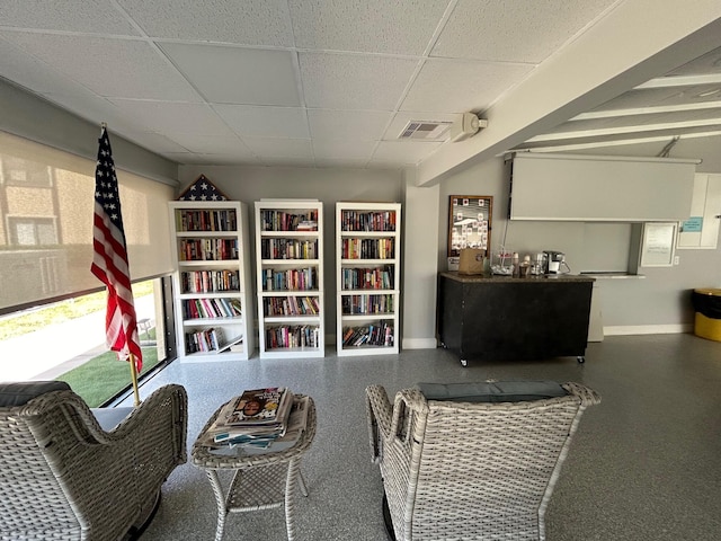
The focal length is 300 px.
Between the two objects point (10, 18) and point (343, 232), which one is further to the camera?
point (343, 232)

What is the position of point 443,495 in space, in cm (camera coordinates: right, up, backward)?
(33, -89, -118)

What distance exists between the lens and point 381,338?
3.88m

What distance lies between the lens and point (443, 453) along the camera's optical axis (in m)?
1.09

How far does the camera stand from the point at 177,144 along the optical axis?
9.49ft

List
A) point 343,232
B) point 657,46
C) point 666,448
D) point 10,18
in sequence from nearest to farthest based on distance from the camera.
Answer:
point 657,46 → point 10,18 → point 666,448 → point 343,232

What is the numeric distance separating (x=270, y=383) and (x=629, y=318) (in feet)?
17.0

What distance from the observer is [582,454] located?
6.62 feet

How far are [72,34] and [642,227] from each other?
6.02 m

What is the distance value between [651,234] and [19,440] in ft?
20.6

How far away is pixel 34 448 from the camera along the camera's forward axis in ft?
3.23

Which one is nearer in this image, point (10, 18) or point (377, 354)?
point (10, 18)

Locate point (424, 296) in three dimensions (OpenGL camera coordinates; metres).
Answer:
(0.84, -0.35, -3.89)

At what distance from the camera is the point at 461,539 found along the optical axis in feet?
4.09

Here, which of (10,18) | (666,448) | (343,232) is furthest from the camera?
(343,232)

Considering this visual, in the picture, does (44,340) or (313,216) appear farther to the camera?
(313,216)

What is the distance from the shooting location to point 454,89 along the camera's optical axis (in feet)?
5.93

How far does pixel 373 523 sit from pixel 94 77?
2.85 meters

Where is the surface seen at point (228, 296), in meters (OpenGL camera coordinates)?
(-1.60, -0.32, -3.57)

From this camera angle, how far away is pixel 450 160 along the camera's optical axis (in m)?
2.71

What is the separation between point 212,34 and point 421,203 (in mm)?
2843

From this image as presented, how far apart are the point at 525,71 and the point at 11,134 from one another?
9.66 ft

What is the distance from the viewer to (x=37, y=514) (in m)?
1.11
